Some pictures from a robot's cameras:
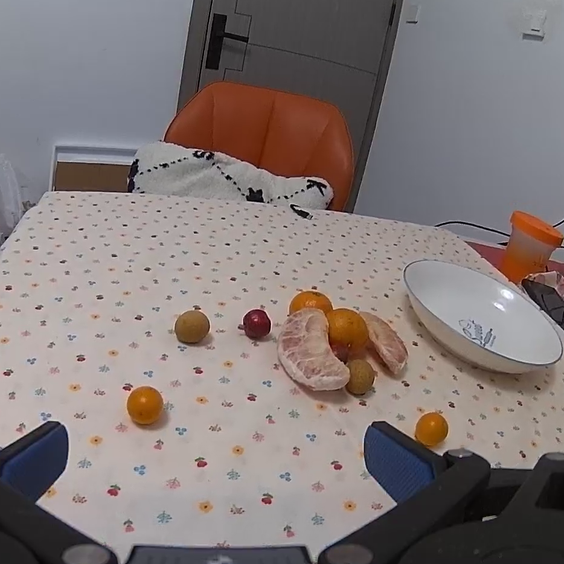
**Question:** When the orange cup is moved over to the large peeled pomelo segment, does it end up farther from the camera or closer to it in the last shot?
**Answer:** closer

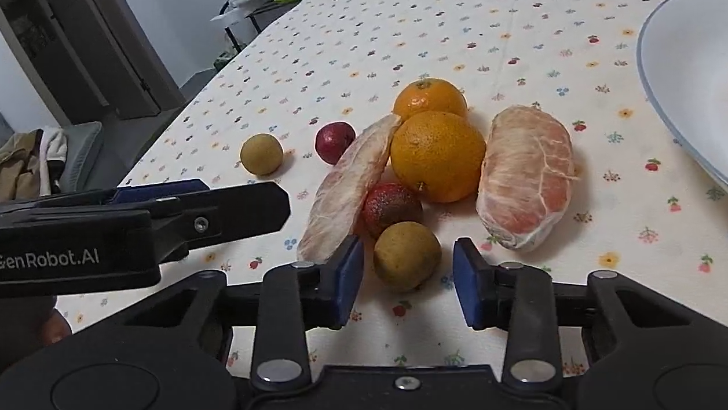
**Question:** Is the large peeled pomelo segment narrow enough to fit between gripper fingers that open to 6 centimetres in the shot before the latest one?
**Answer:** yep

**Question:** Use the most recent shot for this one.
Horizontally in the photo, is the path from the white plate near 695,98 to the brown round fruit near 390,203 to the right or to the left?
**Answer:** left

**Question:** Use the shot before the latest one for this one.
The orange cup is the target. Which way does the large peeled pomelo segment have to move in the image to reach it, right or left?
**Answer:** right

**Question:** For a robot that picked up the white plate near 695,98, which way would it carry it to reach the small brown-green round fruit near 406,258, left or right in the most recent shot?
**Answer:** left

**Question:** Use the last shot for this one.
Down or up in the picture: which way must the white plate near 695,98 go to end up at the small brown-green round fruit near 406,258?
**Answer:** down

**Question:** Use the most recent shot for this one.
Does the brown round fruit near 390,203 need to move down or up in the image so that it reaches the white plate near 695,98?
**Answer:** up

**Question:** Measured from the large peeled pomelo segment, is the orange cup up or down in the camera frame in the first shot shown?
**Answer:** up

